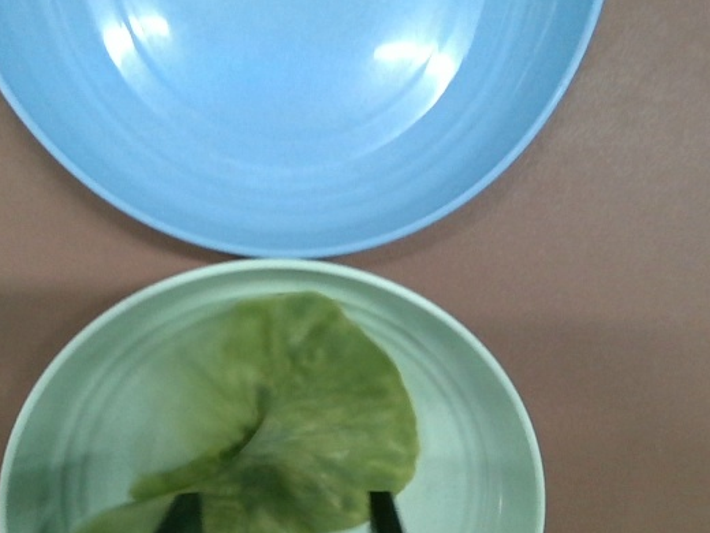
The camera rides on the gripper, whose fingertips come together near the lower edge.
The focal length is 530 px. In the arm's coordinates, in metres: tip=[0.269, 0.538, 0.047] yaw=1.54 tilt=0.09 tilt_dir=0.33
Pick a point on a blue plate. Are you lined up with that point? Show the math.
Blue plate: pixel (276, 115)
Spot straight below the gripper: (287, 466)
Error right in the picture ≈ -0.001 m
Error up in the picture ≈ 0.125 m
Picture right, in the arm's axes = (cos(yaw), sin(yaw)) = (cos(1.54), sin(1.54)) = (0.031, 1.000)
Picture up, in the arm's axes = (-sin(yaw), cos(yaw)) = (-1.000, 0.031)
Move = error right · picture right + error up · picture up = -0.001 · (0.031, 1.000) + 0.125 · (-1.000, 0.031) = (-0.125, 0.003) m
New position = tip + move = (0.269, 0.538) + (-0.125, 0.003) = (0.144, 0.541) m
Distance to move = √((-0.125)² + 0.003²) = 0.125 m
Lined up (within 0.02 m)? 0.125 ≥ 0.02, so no
